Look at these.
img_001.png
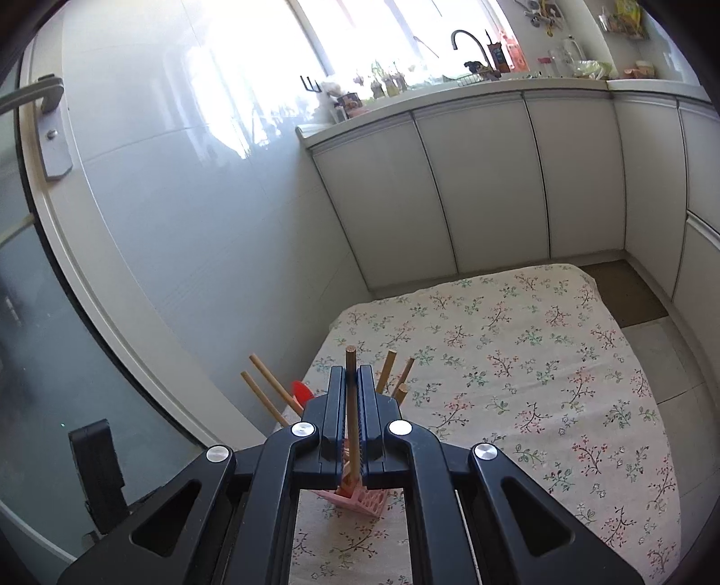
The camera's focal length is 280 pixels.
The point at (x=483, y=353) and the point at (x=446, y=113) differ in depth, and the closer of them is the point at (x=483, y=353).
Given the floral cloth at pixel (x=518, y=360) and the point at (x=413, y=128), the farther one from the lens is the point at (x=413, y=128).
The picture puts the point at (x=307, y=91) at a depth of 38.1 in.
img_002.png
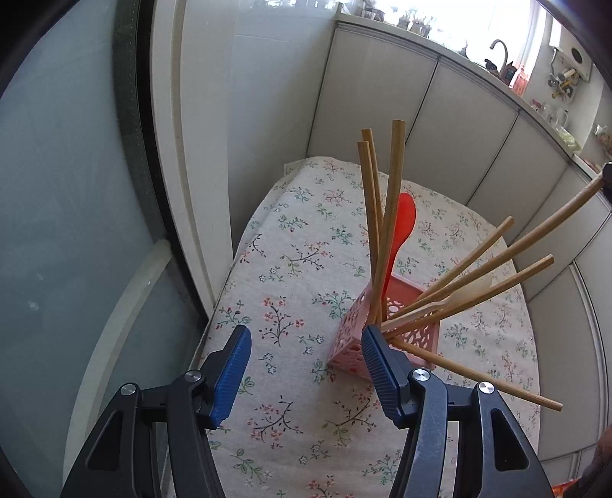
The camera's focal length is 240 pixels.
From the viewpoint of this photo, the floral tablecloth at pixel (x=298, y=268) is 12.5 in away.
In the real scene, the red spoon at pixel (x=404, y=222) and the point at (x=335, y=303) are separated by 5.9 in, point to point.
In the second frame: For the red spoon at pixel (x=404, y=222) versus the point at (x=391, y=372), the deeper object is the red spoon at pixel (x=404, y=222).
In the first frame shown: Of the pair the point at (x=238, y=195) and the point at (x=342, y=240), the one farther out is the point at (x=342, y=240).
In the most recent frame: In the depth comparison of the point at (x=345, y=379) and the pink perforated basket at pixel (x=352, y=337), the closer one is the pink perforated basket at pixel (x=352, y=337).
